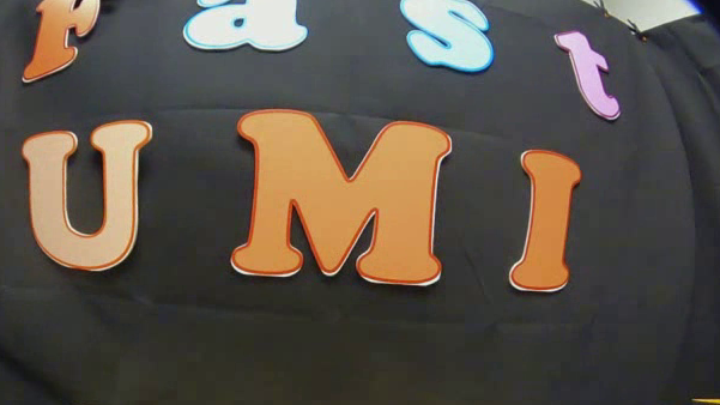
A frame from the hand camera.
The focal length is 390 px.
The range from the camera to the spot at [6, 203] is 54 cm.
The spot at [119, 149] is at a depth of 59 cm.
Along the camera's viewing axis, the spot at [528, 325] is 67 cm out.
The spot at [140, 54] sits 62 cm from the camera.
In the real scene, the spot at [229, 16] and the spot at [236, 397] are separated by 86 cm, point to point.
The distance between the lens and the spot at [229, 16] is 65 cm.
